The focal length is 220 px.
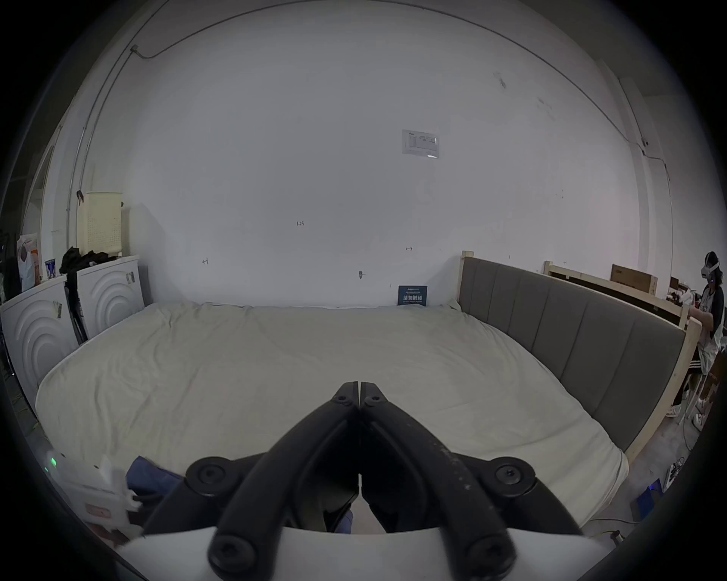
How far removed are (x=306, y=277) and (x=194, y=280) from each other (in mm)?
793

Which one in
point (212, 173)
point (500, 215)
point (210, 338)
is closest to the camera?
point (210, 338)

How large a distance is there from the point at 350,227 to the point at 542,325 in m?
1.003

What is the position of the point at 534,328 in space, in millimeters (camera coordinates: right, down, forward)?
(578, 126, 574)

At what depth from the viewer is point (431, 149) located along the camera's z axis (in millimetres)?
1056

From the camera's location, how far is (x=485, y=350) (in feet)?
2.205

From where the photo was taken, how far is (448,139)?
3.414ft

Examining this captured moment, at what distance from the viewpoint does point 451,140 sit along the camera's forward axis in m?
1.043

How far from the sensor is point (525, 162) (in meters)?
1.085

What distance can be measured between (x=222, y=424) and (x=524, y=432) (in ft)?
2.228

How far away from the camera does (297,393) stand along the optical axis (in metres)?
0.497

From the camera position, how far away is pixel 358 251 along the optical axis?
118.0 centimetres

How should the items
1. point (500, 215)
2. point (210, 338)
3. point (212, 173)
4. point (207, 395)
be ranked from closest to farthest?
1. point (207, 395)
2. point (210, 338)
3. point (212, 173)
4. point (500, 215)

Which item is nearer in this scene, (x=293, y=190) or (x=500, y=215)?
(x=293, y=190)

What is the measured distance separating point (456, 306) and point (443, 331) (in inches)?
13.96

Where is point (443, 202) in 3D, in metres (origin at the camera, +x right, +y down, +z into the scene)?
(0.467, -0.524, 1.142)

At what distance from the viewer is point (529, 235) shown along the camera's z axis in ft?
4.010

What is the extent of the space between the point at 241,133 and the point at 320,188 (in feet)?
2.167

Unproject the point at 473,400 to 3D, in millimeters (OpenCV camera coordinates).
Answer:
(281, 279, 457)

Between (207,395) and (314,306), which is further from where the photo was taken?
(314,306)

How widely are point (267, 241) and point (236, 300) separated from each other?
42.6 cm

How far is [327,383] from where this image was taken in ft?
1.786

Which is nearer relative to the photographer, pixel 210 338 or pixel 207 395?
pixel 207 395
